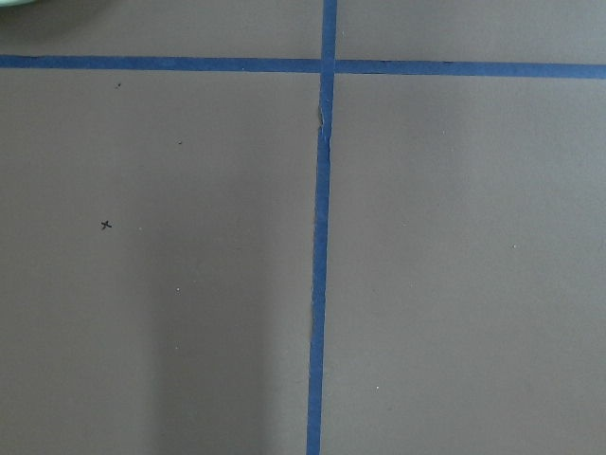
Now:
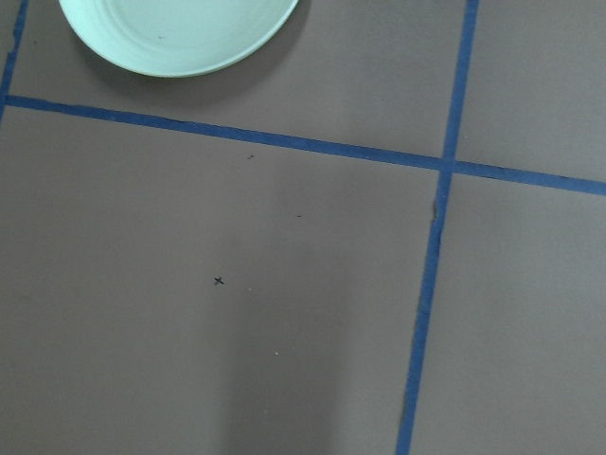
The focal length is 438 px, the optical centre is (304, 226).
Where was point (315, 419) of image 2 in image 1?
[228, 347]
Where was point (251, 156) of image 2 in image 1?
[118, 85]
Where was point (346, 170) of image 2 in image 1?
[222, 86]
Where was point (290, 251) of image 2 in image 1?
[176, 182]
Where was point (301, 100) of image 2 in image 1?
[163, 15]
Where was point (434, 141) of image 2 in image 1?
[311, 42]
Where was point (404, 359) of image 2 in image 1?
[309, 274]
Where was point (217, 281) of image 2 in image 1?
[104, 225]
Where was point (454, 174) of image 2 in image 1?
[335, 75]
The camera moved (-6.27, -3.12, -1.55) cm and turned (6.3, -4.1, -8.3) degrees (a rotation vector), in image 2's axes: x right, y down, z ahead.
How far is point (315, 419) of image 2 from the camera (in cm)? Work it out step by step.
Match in image 1: (228, 347)
Lens distortion: small
With the camera's turn undone = (228, 347) rotated by (-6.3, 4.1, 8.3) degrees = (237, 388)
Disparity in x = 237 − 315 = -78 px
Pixels from centre = 237 − 304 = -67 px
Depth = (focal length × move right − pixels from centre × move ahead) / disparity = (438 × (-6.27) − (-67) × (-1.55)) / (-78) = (-2746.26 − 103.85) / (-78) = -2850.11 / (-78) = 36.5 cm
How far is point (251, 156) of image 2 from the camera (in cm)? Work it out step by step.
Match in image 1: (118, 85)
Lens distortion: small
With the camera's turn undone = (118, 85) rotated by (-6.3, 4.1, 8.3) degrees = (176, 118)
Disparity in x = 176 − 251 = -75 px
Pixels from centre = 176 − 304 = -128 px
Depth = (focal length × move right − pixels from centre × move ahead) / disparity = (438 × (-6.27) − (-128) × (-1.55)) / (-75) = (-2746.26 − 198.4) / (-75) = -2944.66 / (-75) = 39.3 cm
